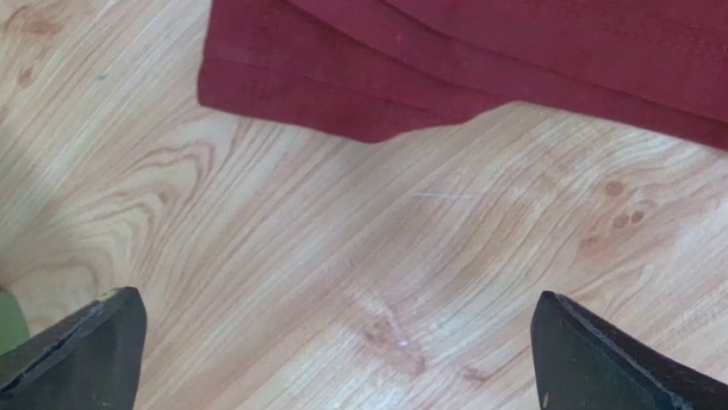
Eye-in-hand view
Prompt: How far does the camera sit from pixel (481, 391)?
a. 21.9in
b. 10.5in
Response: b

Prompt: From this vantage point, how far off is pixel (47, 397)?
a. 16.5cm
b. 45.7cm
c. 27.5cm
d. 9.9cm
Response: d

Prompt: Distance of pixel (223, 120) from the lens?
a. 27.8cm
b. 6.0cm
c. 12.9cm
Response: a

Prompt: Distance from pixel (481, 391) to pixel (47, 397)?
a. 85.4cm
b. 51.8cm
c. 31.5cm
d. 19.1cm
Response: d

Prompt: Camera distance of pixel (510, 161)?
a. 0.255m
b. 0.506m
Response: a

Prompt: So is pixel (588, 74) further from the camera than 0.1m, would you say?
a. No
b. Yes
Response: b

